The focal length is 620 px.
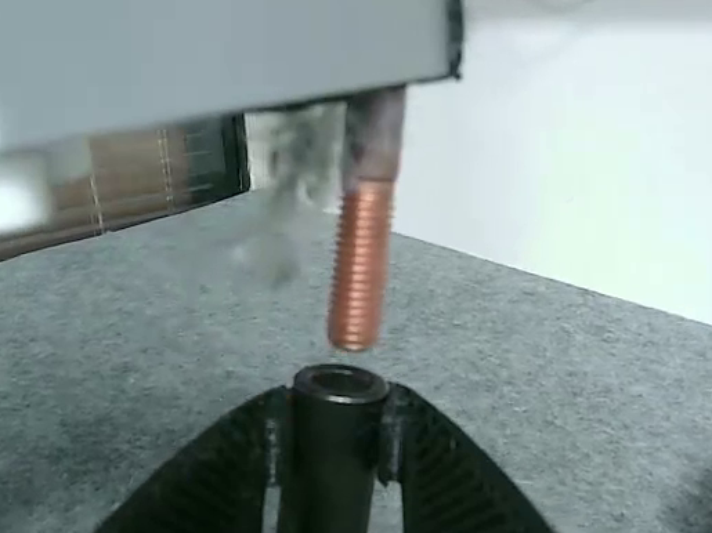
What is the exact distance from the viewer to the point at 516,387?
0.392 m

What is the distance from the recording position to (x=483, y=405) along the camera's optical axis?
1.232 ft

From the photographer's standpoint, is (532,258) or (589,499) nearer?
(589,499)

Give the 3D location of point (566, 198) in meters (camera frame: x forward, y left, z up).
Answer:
(0.516, -0.174, 0.057)

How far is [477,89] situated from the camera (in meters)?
0.546

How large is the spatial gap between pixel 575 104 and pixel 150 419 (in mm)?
383

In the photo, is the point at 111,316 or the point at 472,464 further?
the point at 111,316

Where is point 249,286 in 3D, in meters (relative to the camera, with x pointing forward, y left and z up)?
(0.548, 0.093, -0.018)

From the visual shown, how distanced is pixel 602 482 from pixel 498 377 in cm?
10.3

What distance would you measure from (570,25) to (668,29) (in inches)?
2.85

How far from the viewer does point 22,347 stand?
457mm

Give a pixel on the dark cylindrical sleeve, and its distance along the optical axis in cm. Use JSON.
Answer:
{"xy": [328, 478], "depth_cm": 11.7}

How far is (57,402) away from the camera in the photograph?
1.283 ft

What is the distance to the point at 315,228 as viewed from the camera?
2.269 feet

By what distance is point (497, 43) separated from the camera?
52.1 cm

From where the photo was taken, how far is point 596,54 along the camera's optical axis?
46.5 cm

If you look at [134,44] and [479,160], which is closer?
[134,44]

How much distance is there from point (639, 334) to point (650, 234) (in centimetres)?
8.1
